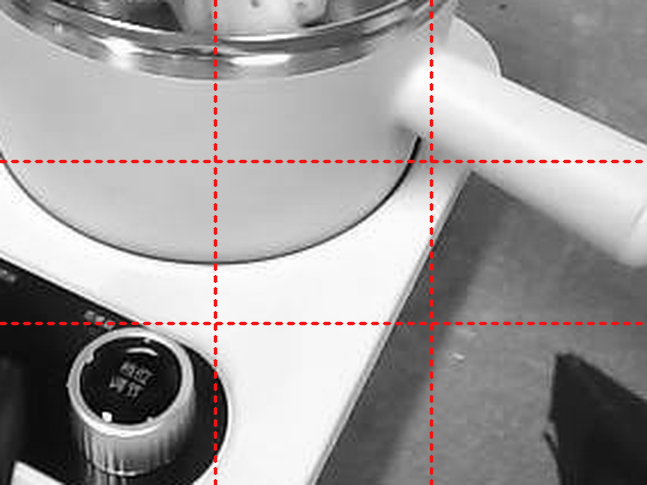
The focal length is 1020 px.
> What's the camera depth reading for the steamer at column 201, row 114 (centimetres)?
27.0
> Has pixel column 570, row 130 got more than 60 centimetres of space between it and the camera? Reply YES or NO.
NO
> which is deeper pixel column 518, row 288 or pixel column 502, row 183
pixel column 518, row 288
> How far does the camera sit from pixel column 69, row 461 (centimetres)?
27.3
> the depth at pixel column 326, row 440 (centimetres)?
28.8
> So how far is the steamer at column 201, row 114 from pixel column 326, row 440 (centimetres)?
9.6
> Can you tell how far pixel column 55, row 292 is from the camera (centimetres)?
30.8
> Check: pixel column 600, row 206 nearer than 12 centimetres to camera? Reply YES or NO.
NO
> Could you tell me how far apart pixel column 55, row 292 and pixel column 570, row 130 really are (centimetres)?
15.7
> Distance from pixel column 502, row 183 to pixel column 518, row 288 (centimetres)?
11.6
